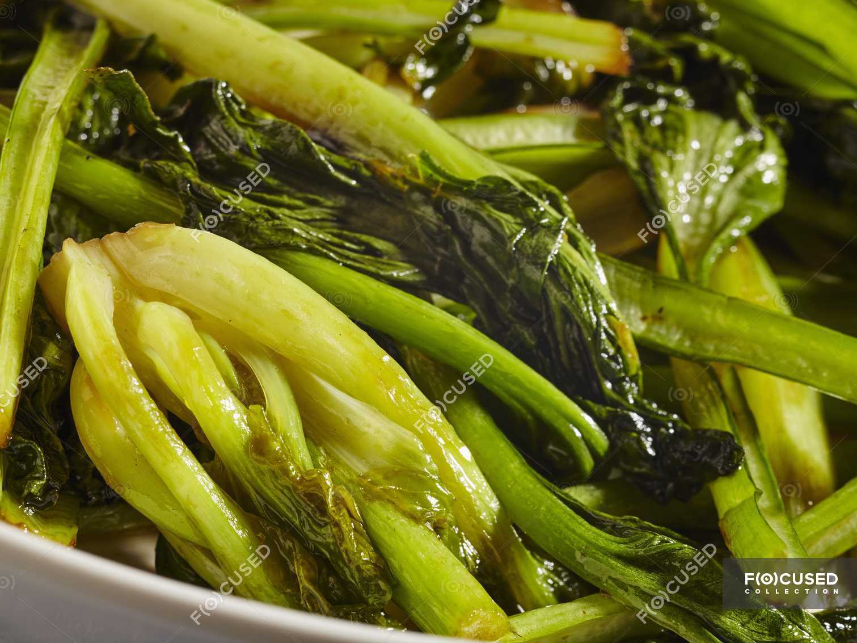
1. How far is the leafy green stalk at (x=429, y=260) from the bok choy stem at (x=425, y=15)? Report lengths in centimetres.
5.8 cm
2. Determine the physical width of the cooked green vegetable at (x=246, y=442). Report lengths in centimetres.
3.6 cm
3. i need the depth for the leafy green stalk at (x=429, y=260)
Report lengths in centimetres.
17.9 cm
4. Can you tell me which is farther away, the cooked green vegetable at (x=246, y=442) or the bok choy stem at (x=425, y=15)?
The bok choy stem
